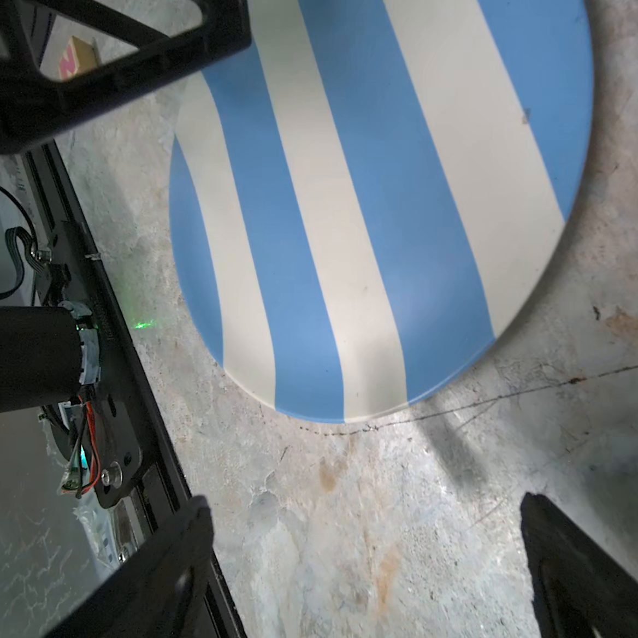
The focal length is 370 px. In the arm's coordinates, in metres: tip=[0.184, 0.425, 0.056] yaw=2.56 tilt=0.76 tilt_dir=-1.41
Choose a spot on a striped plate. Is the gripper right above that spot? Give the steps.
Striped plate: pixel (380, 154)
Where the gripper would land: (431, 460)
Error right in the image ≈ -0.016 m
Error up in the image ≈ 0.109 m
Image right, in the arm's axes = (cos(yaw), sin(yaw)) = (cos(2.56), sin(2.56)) = (-0.836, 0.549)
Image up, in the arm's axes = (-sin(yaw), cos(yaw)) = (-0.549, -0.836)
Move = error right × image right + error up × image up = -0.016 × (-0.836, 0.549) + 0.109 × (-0.549, -0.836) = (-0.046, -0.100) m
Target = tip + move = (0.184, 0.425) + (-0.046, -0.100) = (0.138, 0.325) m
Distance to move = √((-0.046)² + (-0.100)²) = 0.110 m
Lined up (within 0.02 m)? 0.110 ≥ 0.02, so no
